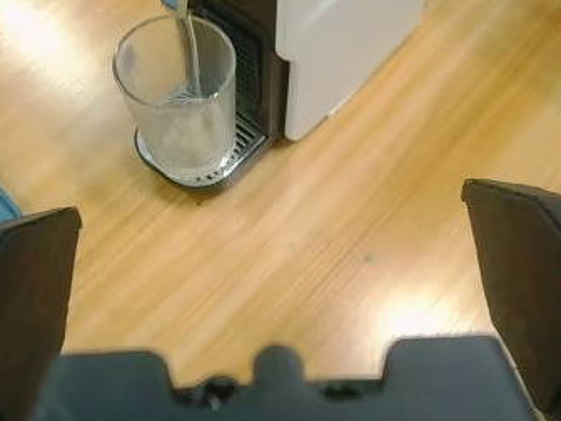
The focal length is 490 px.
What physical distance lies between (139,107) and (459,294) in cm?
25.1

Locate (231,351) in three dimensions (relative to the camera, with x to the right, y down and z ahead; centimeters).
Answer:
(-3.3, 9.5, 32.8)

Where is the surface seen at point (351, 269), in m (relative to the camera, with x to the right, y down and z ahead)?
(0.052, 0.043, 0.359)

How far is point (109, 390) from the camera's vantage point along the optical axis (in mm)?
53

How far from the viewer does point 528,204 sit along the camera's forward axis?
0.318 feet

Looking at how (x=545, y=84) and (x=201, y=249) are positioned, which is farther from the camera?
(x=545, y=84)

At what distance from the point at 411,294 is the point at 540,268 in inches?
10.63

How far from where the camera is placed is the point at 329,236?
1.218 ft

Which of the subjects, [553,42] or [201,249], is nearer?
[201,249]

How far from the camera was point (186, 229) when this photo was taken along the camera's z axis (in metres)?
0.368

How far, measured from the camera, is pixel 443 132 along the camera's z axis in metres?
0.419

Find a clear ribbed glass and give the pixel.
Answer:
[174,96]

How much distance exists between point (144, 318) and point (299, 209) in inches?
5.48

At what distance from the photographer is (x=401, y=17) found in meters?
0.412

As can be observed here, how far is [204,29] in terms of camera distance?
12.52 inches

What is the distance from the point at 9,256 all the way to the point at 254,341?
25.7cm

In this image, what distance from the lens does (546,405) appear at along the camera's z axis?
0.087 m

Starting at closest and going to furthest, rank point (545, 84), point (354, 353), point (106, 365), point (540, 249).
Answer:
point (106, 365) < point (540, 249) < point (354, 353) < point (545, 84)
